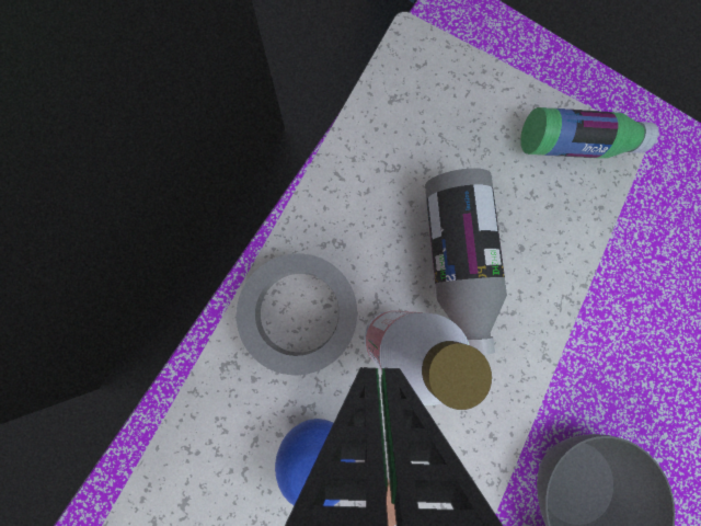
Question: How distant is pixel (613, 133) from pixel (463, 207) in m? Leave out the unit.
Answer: 0.179

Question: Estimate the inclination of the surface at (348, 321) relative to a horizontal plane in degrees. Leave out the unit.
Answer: 0

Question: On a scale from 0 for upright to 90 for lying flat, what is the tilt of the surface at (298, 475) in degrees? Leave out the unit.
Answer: 67

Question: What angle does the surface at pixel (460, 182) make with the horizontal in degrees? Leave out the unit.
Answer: 18

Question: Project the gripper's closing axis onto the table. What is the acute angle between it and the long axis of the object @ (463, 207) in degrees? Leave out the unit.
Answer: 84

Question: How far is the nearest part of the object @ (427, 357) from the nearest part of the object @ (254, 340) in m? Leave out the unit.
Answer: 0.012

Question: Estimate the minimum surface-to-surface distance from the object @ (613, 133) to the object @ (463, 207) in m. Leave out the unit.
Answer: 0.063

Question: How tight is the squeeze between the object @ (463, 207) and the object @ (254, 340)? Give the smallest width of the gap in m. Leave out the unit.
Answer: 0.075

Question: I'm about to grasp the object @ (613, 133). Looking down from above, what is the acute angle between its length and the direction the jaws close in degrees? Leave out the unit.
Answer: 0

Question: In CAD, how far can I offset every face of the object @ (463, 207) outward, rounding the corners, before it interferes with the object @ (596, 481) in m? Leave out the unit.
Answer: 0.099

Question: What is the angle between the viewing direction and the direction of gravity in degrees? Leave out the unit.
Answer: 8

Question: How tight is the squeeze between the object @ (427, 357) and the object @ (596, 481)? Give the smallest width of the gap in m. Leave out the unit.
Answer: 0.137

